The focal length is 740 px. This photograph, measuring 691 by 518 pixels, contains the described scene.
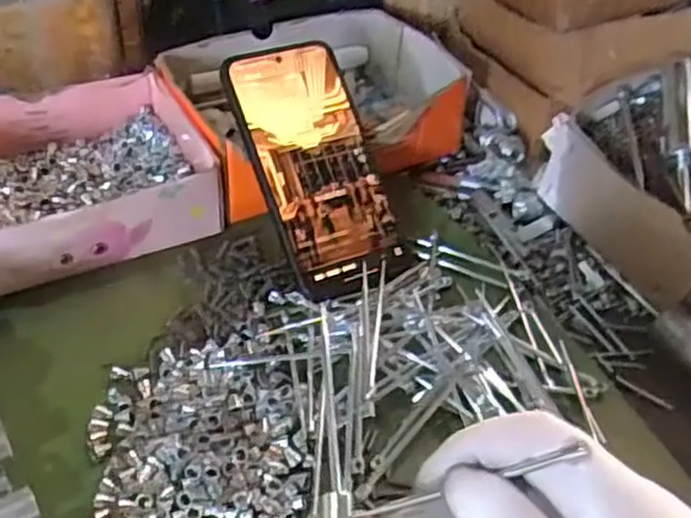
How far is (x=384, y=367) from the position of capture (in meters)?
0.392

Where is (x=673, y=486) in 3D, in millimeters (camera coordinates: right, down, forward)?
(159, 111, 370)

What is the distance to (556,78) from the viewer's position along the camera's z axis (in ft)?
1.647

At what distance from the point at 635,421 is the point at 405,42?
0.326m

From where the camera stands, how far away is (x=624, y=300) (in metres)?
0.457

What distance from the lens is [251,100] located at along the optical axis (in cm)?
44.8

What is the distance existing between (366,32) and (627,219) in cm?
26.2

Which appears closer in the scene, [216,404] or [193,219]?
[216,404]

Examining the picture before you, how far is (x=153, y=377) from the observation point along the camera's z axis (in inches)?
15.42

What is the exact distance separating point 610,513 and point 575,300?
23.6cm

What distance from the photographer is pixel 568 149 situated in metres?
0.467

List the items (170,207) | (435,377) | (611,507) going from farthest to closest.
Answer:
(170,207) > (435,377) > (611,507)

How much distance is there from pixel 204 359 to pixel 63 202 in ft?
0.511

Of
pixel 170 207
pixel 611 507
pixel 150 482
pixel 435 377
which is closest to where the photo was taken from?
pixel 611 507

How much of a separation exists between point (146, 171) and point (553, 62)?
11.04 inches

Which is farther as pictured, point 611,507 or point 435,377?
point 435,377

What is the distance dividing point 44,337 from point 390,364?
194 mm

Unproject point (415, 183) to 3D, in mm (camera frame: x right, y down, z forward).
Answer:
(50, -54, 528)

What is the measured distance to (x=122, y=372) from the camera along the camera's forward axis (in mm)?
393

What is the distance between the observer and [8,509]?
306 millimetres

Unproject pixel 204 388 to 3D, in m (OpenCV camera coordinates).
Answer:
(-0.074, 0.068, 0.386)

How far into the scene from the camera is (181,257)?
0.452 m
